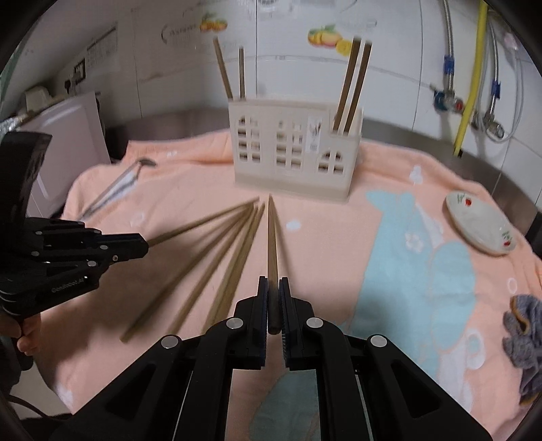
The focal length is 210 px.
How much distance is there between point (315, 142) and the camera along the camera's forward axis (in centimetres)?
25.4

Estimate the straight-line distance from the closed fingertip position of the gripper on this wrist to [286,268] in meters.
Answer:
0.08

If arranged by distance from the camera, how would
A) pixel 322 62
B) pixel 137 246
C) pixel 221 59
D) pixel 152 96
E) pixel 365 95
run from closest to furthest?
pixel 137 246
pixel 221 59
pixel 322 62
pixel 365 95
pixel 152 96

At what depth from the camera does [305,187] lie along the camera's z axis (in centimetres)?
30.2

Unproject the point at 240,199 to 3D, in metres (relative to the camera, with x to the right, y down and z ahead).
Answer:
(-0.045, -0.046, 0.305)

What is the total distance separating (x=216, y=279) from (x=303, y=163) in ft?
0.63

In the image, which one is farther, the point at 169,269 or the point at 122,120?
the point at 122,120

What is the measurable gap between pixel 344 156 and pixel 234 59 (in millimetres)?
300

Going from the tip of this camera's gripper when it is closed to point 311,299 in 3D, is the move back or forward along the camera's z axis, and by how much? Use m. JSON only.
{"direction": "forward", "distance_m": 0.054}

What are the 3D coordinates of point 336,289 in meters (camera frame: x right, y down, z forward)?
(0.065, 0.057, 0.190)

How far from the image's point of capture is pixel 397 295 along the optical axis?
0.18m

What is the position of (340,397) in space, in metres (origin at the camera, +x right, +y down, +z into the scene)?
(0.020, 0.047, 0.042)

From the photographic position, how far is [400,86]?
269 millimetres

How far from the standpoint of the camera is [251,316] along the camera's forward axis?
85 mm

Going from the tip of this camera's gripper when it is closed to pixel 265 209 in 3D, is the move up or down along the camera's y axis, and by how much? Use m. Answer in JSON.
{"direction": "up", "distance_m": 0.065}

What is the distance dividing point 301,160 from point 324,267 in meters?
0.15

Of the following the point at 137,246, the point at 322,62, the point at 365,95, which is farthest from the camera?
the point at 365,95

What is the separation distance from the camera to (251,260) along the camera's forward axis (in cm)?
21.8

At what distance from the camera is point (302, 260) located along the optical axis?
219 millimetres

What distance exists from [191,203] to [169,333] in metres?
0.20

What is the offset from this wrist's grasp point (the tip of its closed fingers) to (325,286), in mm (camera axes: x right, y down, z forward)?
(52, 18, 64)

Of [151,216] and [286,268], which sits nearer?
[286,268]

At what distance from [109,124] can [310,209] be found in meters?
0.65

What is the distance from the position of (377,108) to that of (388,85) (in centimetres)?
5.5

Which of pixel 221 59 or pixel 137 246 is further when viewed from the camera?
pixel 221 59

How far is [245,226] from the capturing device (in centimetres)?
25.9

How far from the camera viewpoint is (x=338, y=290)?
7.45 inches
